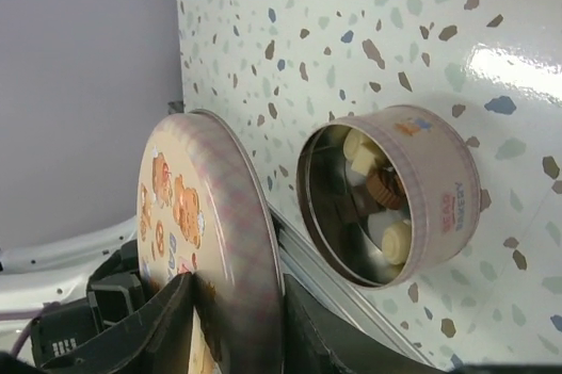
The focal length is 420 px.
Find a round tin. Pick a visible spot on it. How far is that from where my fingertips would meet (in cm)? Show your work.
Where the fingertips would meet: at (235, 279), depth: about 14.9 cm
Round tin: at (431, 159), depth: about 27.7 cm
Ahead = object depth - fingertip depth = 27.7 - 14.9 = 12.8 cm
Right of the fingertips: about 12.8 cm
Down from the fingertips: about -6.4 cm
Straight-line distance = sqrt(ahead^2 + right^2 + down^2) = sqrt(12.8^2 + 12.8^2 + (-6.4)^2) = 19.2 cm
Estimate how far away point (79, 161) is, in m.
0.780
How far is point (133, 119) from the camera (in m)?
0.784
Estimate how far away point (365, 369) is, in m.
0.065
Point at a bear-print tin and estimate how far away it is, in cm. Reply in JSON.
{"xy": [202, 207], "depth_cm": 13.0}
